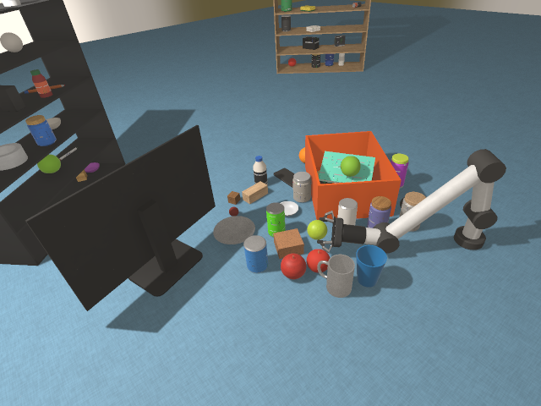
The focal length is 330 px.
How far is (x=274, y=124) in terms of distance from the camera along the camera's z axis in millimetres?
2021

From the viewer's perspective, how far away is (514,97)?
6.963ft

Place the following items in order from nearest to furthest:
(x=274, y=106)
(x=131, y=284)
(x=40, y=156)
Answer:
(x=131, y=284), (x=40, y=156), (x=274, y=106)

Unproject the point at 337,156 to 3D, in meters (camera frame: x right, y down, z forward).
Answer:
(0.287, -0.200, 1.418)

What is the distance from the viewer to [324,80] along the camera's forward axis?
259.3cm

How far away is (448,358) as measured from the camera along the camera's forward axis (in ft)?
2.814

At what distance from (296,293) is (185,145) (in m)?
0.587

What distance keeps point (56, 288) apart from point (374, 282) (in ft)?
3.445

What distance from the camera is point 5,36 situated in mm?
1201

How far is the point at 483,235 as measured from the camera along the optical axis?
114.3 centimetres

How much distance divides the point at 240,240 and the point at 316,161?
596mm

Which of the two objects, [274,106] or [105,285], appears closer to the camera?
[105,285]

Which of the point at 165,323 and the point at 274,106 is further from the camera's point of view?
the point at 274,106

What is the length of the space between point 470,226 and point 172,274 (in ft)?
3.330

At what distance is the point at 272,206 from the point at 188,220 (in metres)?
0.305

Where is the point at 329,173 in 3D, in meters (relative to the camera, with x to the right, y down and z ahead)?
(0.244, -0.121, 1.383)

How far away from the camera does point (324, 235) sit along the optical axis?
3.632ft

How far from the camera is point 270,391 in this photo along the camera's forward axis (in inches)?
32.31

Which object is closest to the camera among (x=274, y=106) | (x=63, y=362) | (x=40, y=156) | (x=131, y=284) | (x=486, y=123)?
(x=63, y=362)

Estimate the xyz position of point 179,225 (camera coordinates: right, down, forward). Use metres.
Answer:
(-0.315, 0.078, 1.151)

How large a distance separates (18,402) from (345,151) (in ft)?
4.701

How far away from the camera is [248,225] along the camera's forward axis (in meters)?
1.293

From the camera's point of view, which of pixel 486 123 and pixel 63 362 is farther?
pixel 486 123
